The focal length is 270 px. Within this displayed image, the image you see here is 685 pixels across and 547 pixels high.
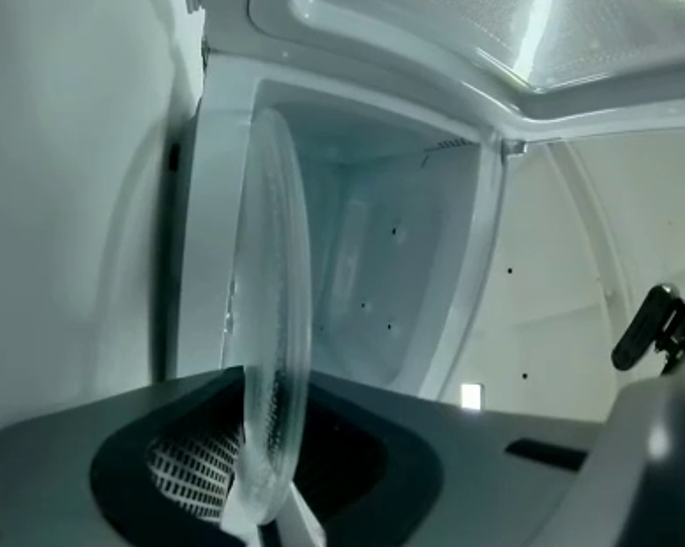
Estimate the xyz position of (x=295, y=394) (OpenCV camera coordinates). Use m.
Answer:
(-0.015, 0.042, 0.090)

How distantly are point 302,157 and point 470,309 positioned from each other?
293 millimetres

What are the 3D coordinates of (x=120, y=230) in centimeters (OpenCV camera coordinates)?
(-8.5, -1.5, 7.9)

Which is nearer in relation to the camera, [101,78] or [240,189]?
[101,78]

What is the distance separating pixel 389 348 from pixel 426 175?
7.54 inches

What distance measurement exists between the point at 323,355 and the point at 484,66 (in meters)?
0.365

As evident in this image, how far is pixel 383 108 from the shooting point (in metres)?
0.149

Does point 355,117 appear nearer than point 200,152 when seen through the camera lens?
No

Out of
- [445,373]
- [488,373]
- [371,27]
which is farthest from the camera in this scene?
[488,373]

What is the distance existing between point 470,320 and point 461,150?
14.0 centimetres

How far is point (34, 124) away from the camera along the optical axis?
0.024 m

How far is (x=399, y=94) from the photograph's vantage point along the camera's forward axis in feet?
0.467

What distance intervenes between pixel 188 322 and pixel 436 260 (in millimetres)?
202

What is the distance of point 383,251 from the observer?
35.0 centimetres

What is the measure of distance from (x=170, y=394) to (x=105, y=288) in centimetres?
4.6

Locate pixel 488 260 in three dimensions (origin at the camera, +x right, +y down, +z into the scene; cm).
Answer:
(12.2, -0.8, 22.3)

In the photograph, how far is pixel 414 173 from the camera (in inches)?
10.65

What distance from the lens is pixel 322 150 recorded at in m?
0.335

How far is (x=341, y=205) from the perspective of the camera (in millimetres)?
417

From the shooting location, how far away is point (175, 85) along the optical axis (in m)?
0.106

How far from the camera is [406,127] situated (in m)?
0.185

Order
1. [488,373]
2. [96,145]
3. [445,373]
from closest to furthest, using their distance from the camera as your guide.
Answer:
[96,145] < [445,373] < [488,373]
